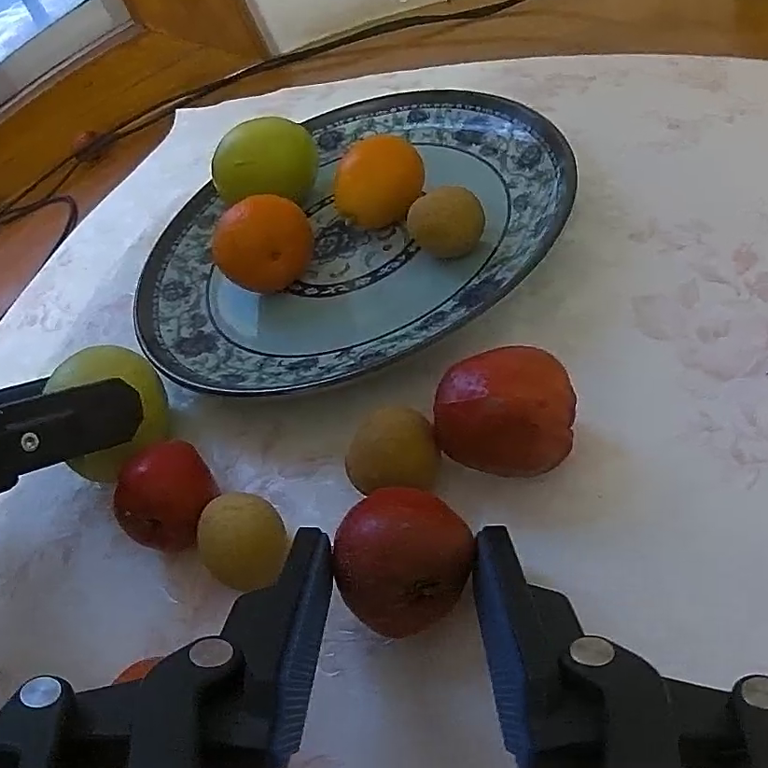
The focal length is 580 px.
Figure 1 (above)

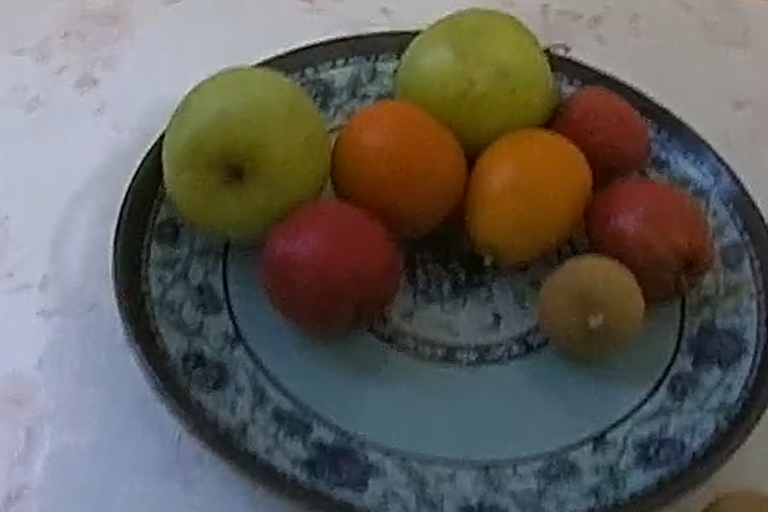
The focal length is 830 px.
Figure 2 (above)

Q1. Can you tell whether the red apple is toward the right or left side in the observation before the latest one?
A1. left

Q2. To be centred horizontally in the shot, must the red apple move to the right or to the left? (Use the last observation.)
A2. left

